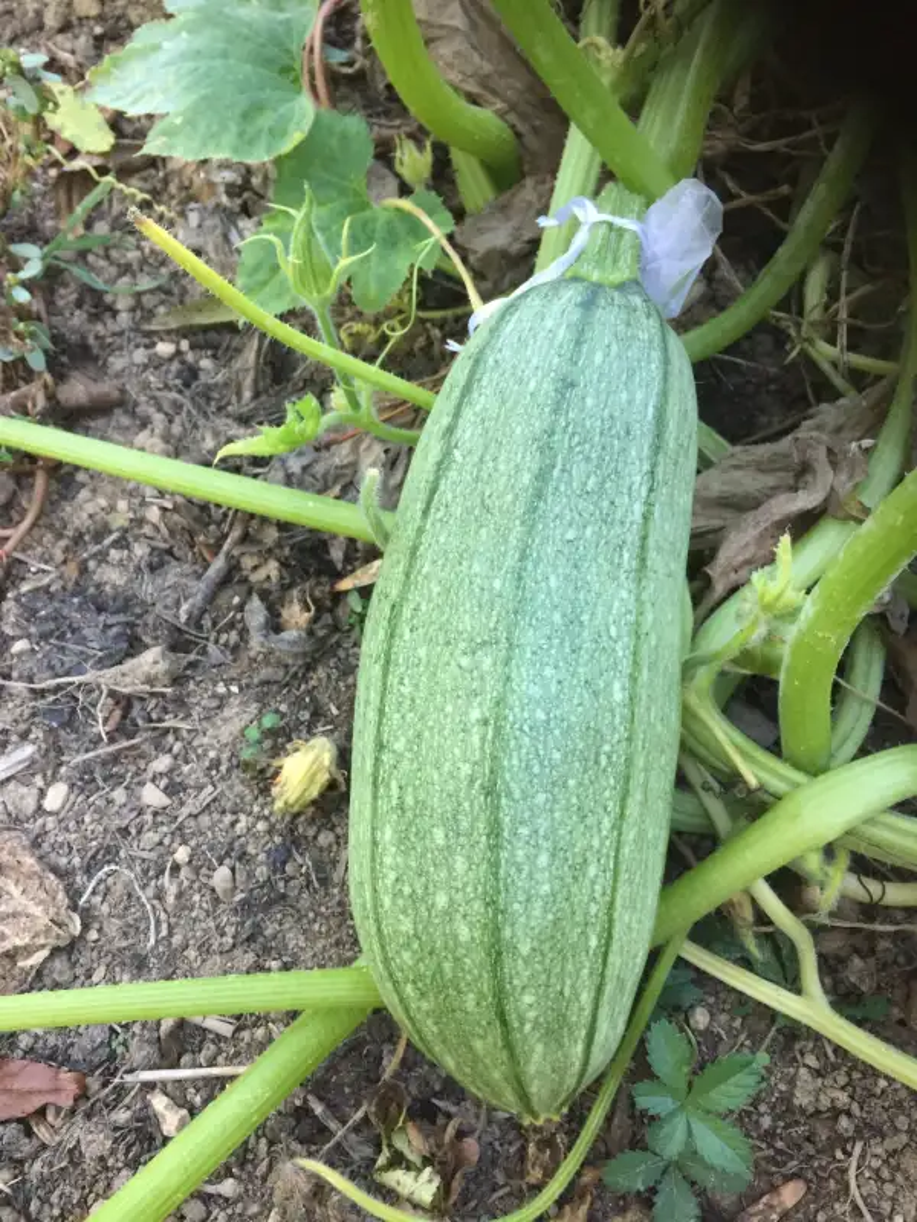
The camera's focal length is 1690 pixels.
What does the zucchini seen at (528,695) measure lengthwise (centimetres)?
In real life, the zucchini seen at (528,695) is about 30.2 centimetres long.
How wide must the gripper open to fit around the zucchini seen at (528,695) (centimetres)?
For the zucchini seen at (528,695), the width is 11.5 centimetres.
Before I pick it up, is the green leaf seen at (343,208) wider than 20 centimetres? (Y/N)
N.
the thick green stem seen at (278,326) or the green leaf seen at (343,208) nearer to camera
Comparing how far the thick green stem seen at (278,326) and the green leaf seen at (343,208) are from the camera, the nearer is the thick green stem.
